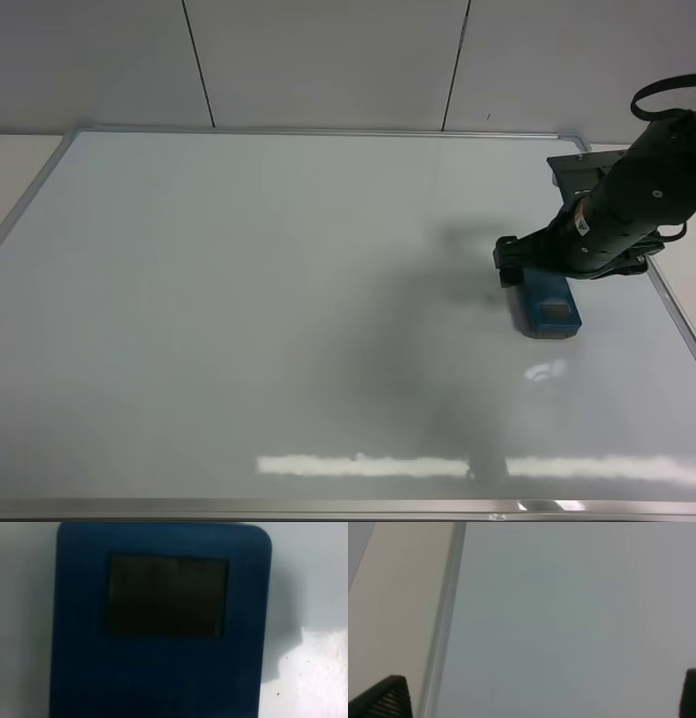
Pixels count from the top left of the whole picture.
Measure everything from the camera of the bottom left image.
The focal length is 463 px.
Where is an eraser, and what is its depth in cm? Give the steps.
Pixel: (160, 635)
Edge pixels: (54, 625), (263, 635)
Apparent span = √((263 − 54)² + (635 − 625)²) = 209 px
Actual span ≈ 5.1 cm
Distance = focal length × actual span / apparent span = 463 × 5.1 / 209 = 11.3 cm
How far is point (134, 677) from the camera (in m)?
0.11
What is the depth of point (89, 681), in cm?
11.1
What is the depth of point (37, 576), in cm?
13.3
